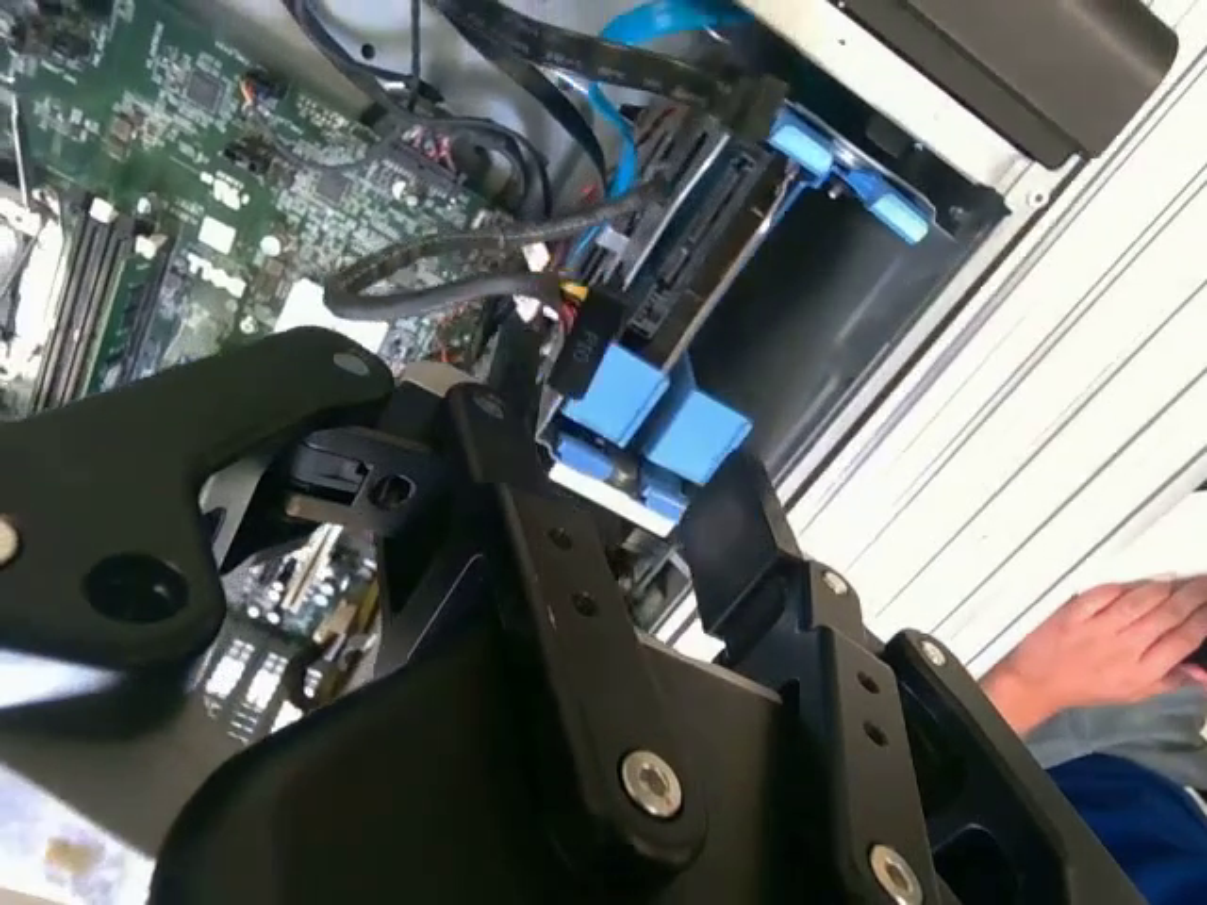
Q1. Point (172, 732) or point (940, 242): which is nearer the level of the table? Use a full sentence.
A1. Of point (172, 732) and point (940, 242), point (940, 242) is lower.

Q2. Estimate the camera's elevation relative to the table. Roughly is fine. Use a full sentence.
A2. The lens's height over the table is 14 inches.

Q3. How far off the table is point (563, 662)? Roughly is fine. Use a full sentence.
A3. Relative to the table, the height of point (563, 662) is 12 inches.

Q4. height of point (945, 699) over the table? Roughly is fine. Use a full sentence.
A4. Point (945, 699) is 11 inches above the table.

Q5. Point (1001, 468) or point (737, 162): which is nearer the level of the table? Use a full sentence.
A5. Of point (1001, 468) and point (737, 162), point (1001, 468) is lower.

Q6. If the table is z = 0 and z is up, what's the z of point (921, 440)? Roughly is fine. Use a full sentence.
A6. Relative to the table, the height of point (921, 440) is 0 inches.

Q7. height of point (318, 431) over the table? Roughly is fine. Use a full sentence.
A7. Relative to the table, the height of point (318, 431) is 10 inches.

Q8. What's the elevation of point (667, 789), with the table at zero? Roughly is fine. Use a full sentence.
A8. Point (667, 789) is 12 inches above the table.

